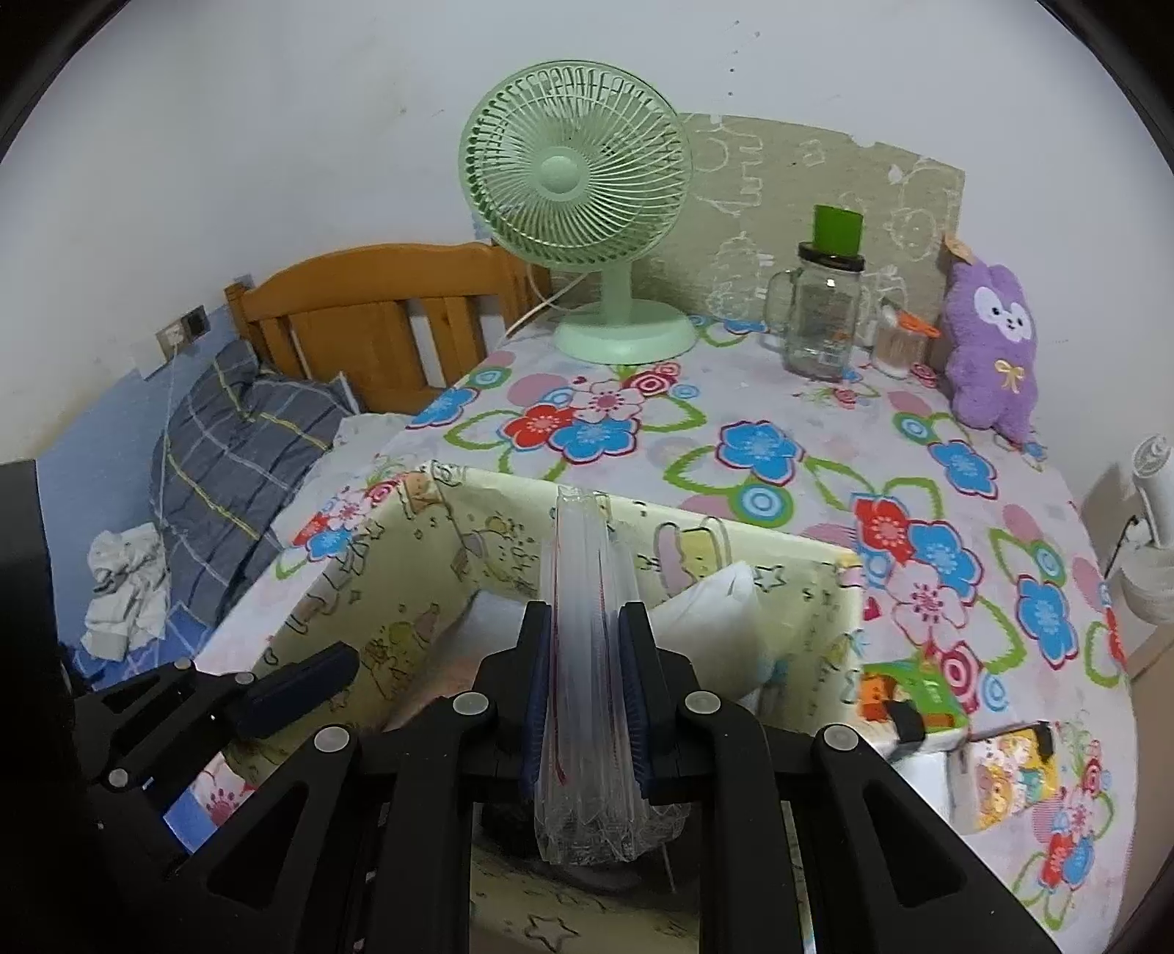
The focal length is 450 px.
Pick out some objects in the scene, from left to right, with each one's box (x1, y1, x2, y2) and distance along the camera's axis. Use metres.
gray plaid pillow: [150, 341, 351, 626], 0.730 m
wooden headboard: [225, 243, 538, 414], 0.810 m
green desk fan: [459, 61, 696, 365], 0.300 m
glass mason jar: [765, 243, 864, 382], 0.387 m
small plastic container: [872, 300, 941, 379], 0.402 m

